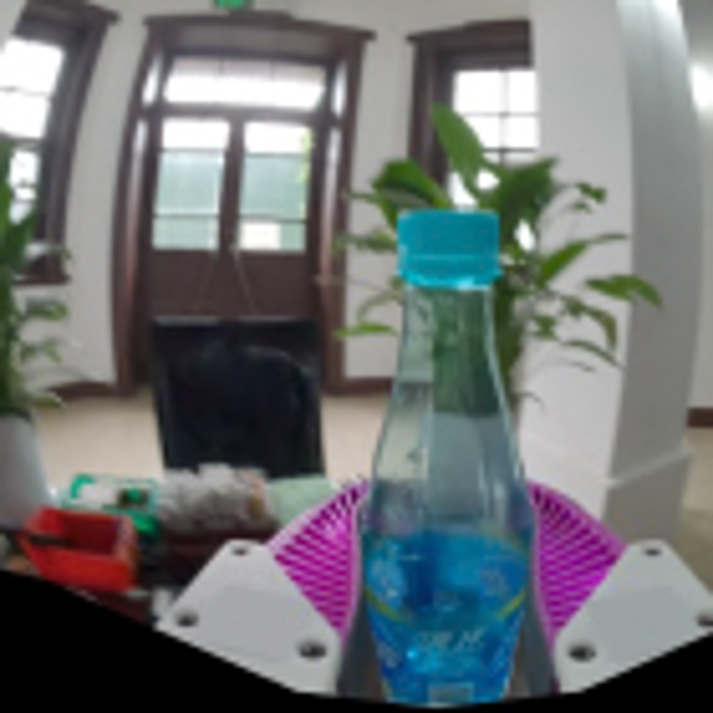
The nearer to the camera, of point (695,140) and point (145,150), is point (695,140).
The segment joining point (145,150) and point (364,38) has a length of 1.98 m.
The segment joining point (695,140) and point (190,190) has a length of 3.39 m.
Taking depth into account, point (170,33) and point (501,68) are 2.76 m apart.
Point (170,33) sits 2.59 m from the camera.
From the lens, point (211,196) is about 3.30 m away.
